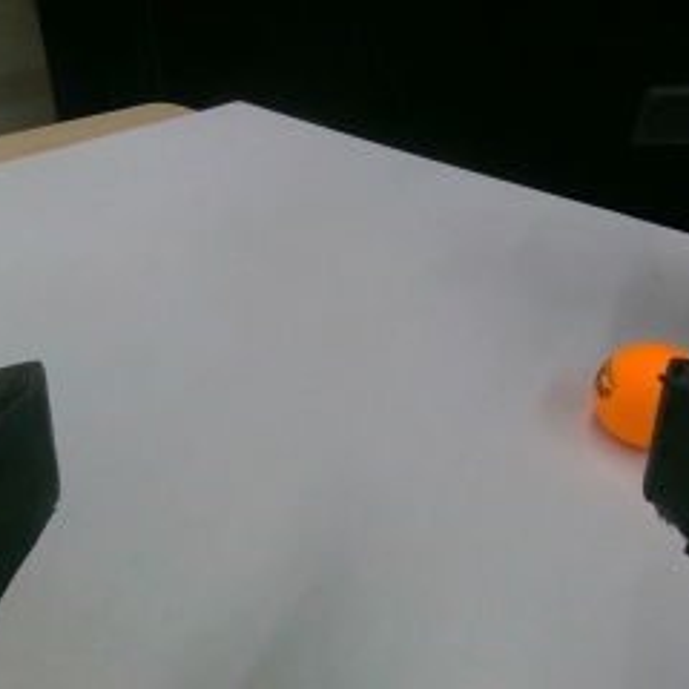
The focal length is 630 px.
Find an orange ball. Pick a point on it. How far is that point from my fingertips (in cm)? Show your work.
Where the fingertips would meet: pixel (340, 386), depth ≈ 11.4 cm
Orange ball: pixel (627, 394), depth ≈ 22.7 cm
Ahead = object depth - fingertip depth = 22.7 - 11.4 = 11.3 cm
Right of the fingertips ≈ 11.5 cm
Down from the fingertips ≈ 1.1 cm
Total distance = sqrt(ahead^2 + right^2 + down^2) = sqrt(11.3^2 + 11.5^2 + 1.1^2) = 16.2 cm
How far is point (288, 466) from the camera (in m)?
0.220
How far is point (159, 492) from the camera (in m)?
0.205
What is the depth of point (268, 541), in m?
0.194
